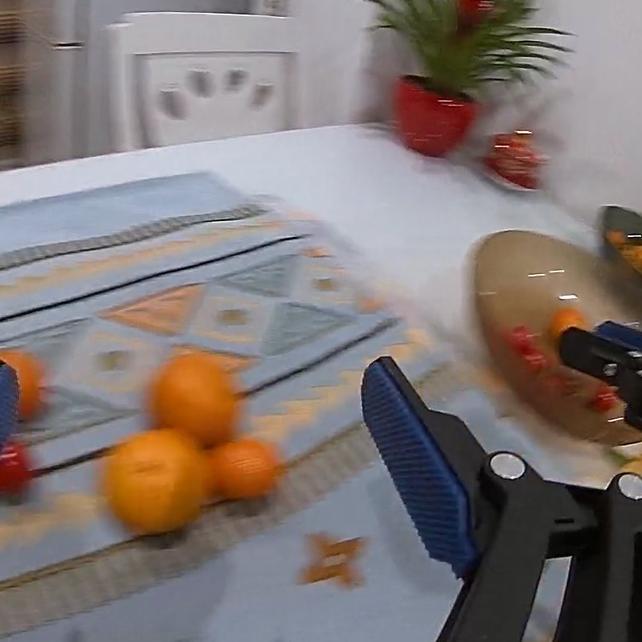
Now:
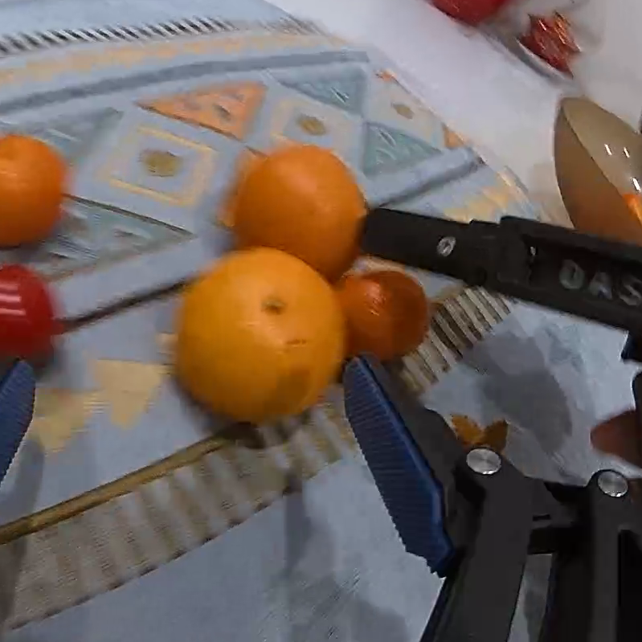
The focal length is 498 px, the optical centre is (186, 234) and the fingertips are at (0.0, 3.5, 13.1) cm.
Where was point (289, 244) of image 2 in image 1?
[181, 424]
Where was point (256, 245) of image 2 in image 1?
[160, 425]
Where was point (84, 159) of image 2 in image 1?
[59, 360]
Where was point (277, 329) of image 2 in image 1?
[154, 481]
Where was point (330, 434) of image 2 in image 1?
[215, 539]
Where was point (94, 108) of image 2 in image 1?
[69, 318]
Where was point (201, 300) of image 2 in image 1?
[118, 460]
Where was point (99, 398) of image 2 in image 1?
[60, 515]
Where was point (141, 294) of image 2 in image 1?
[91, 453]
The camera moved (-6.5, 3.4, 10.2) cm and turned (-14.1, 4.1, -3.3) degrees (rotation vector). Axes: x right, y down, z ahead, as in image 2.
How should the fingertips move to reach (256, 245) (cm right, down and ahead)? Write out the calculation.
Match in image 1: (160, 425)
Lens distortion: small
With the camera's turn undone = (160, 425) rotated by (14.1, -4.1, 3.3) degrees = (120, 292)
Parallax in x = 120 - 256 = -136 px
Pixels from centre = 120 - 186 = -66 px
Depth = (focal length * move right - pixels from centre * move ahead) / parallax = (498 * (-6.5) - (-66) * 10.2) / (-136) = (-3237 - (-673.2)) / (-136) = -2563.8 / (-136) = 18.9 cm
Right of the camera = (x - centre x) * depth / focal length = (256 - 186) * 18.9 / 498 = 2.7 cm
Down from the camera = (y - centre y) * depth / focal length = (245 - 234) * 18.9 / 498 = 0.4 cm
From the fingertips = (right, down, depth) - fingertips = (2.7, 0.4, 18.9) - (0.0, 3.5, 13.1) = (2.7, -3.1, 5.8) cm
Between the fingers? no
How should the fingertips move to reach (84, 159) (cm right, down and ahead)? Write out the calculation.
Match in image 1: (59, 360)
Lens distortion: too large to triangulate
Depth by eye ~ 23.1 cm
Right of the camera = (x - centre x) * depth / focal length = (84 - 186) * 23.1 / 498 = -4.7 cm
Down from the camera = (y - centre y) * depth / focal length = (159 - 234) * 23.1 / 498 = -3.5 cm
From the fingertips = (right, down, depth) - fingertips = (-4.7, -3.5, 23.1) - (0.0, 3.5, 13.1) = (-4.7, -7.0, 10.0) cm
Between the fingers? no
